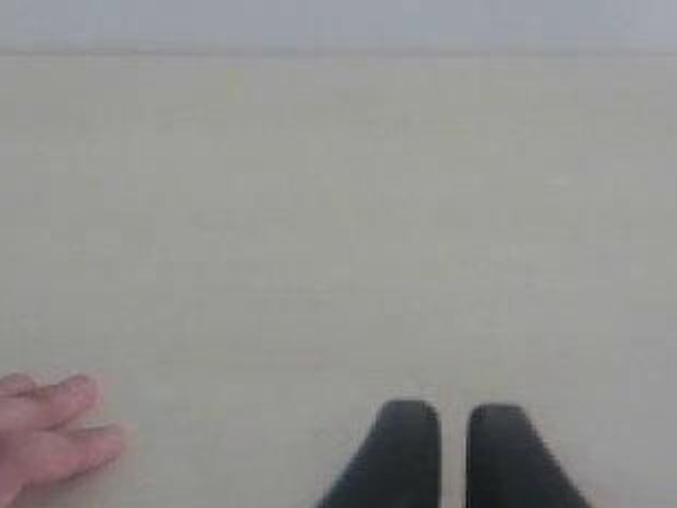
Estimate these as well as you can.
* **real distance pixel 363,293 to pixel 315,425:** 0.08 m
* **closest between pixel 493,190 and pixel 234,14:** Pixel 493,190
* **pixel 517,183 distance to camera:** 0.51 m
* **depth at pixel 464,436:** 0.11 m
* **dist pixel 517,183 to pixel 234,14:** 0.19 m
* **direct distance pixel 464,436–pixel 493,190:** 0.41 m
* **lens-to-pixel 295,282 distance:** 0.46 m
* **lens-to-pixel 363,293 distance:** 0.45 m
